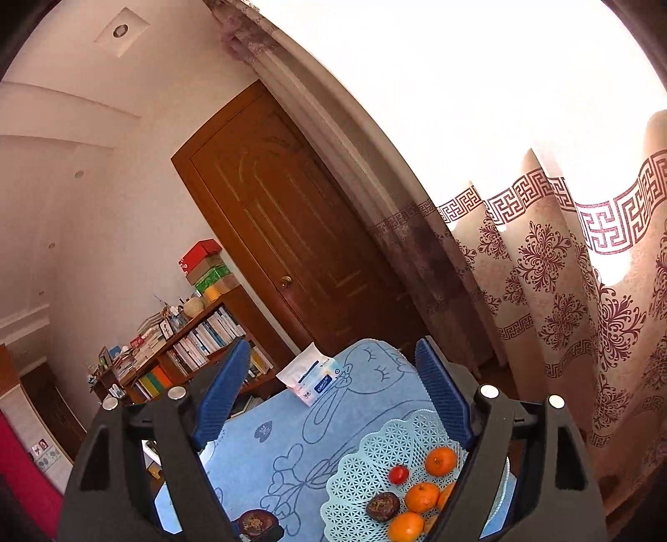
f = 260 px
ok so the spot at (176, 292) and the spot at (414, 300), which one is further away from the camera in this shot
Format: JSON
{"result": "spot at (176, 292)"}
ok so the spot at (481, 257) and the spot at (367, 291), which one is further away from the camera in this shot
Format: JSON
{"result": "spot at (367, 291)"}
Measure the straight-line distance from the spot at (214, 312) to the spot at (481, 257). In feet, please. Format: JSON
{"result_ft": 4.5}
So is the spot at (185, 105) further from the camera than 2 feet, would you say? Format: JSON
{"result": true}
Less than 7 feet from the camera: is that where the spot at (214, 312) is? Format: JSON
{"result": true}
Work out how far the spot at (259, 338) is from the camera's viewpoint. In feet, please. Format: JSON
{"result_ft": 4.5}
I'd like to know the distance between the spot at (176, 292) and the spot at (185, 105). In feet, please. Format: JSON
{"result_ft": 4.4}
